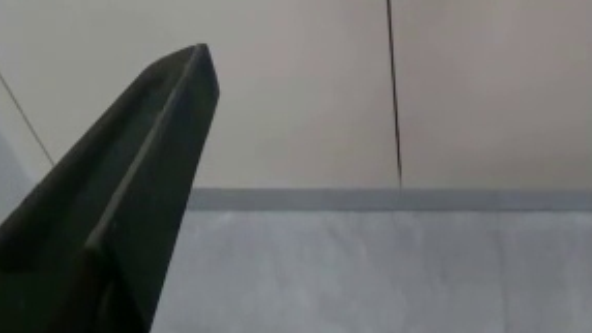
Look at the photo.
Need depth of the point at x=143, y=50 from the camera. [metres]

~0.684 m

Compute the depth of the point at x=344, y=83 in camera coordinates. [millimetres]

~680 mm

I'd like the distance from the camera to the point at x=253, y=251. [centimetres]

~90.3 cm

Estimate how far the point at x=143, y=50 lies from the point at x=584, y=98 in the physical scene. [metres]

~0.444 m

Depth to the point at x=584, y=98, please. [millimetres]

~645 mm

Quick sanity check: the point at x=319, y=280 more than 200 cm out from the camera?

no

